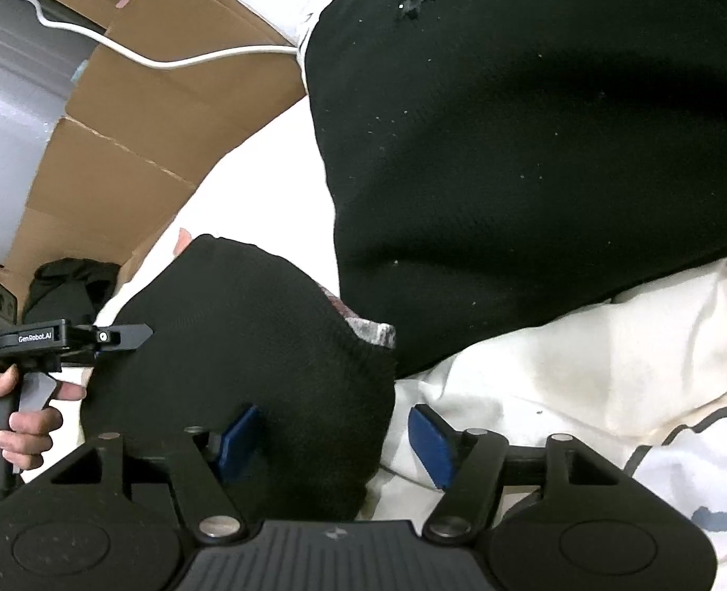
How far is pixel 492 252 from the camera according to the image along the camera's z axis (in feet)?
0.43

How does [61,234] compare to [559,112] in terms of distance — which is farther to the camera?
[61,234]

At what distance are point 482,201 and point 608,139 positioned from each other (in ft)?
0.16

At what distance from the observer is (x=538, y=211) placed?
0.382 ft

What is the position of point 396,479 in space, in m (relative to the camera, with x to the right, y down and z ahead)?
(0.014, 0.072, 0.141)

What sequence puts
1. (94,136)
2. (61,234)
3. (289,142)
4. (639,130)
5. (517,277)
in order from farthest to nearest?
(61,234) > (94,136) > (289,142) > (517,277) > (639,130)

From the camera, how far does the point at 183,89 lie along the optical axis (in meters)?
0.33

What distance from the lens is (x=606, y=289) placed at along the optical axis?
0.380ft

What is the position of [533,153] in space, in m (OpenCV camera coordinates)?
(0.056, -0.047, 0.113)

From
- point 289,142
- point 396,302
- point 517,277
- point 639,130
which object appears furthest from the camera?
point 289,142

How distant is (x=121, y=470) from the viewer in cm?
6.2

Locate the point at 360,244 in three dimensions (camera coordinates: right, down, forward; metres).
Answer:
(-0.001, -0.023, 0.177)

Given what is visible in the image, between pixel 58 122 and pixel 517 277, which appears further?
pixel 58 122

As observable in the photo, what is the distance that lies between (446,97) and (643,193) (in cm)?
7.6

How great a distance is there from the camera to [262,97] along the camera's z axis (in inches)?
14.12

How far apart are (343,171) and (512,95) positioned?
9.9 centimetres

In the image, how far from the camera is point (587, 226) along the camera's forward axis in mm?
109

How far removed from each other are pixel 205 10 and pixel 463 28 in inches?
10.56

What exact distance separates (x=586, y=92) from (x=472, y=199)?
56mm

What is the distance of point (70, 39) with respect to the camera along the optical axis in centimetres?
43.8

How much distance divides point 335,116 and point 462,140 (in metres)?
0.10

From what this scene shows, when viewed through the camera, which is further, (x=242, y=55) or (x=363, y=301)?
(x=242, y=55)

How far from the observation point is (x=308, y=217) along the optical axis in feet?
0.88
